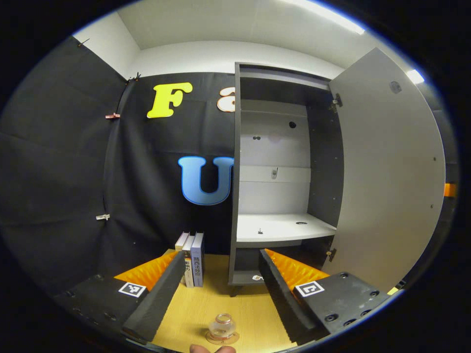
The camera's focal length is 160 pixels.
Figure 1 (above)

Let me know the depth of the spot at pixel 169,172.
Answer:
82.7 centimeters
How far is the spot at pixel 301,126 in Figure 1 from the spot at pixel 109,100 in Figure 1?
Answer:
118.4 centimeters
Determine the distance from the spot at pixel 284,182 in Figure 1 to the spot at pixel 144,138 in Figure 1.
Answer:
83.1 centimeters
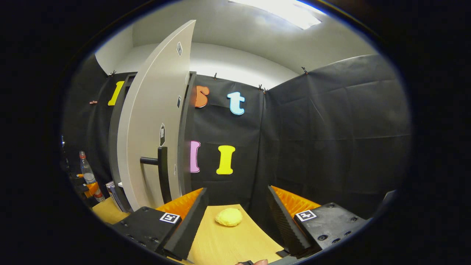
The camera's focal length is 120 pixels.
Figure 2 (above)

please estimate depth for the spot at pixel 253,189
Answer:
98.3 centimeters
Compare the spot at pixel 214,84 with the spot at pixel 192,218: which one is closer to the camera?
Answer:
the spot at pixel 192,218
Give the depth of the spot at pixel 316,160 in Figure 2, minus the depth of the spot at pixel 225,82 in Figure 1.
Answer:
-38.2 centimeters
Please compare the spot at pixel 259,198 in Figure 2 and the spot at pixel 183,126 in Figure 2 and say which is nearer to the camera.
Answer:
the spot at pixel 183,126 in Figure 2
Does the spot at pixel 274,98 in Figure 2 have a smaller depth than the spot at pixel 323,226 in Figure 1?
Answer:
no
